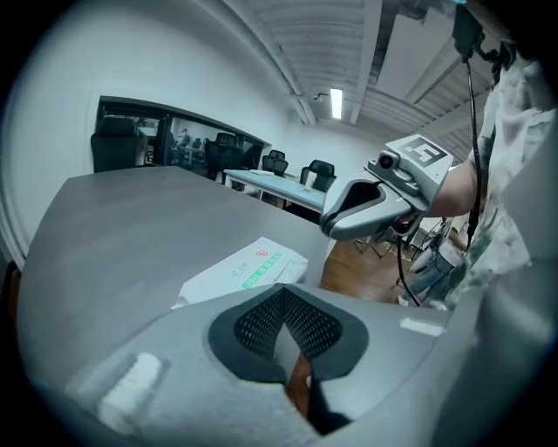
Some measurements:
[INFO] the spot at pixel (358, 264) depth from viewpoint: 163 centimetres
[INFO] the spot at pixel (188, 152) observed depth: 151 centimetres
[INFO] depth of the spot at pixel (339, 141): 306 centimetres
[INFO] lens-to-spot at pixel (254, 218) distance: 41 centimetres
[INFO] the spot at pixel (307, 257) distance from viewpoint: 31 centimetres
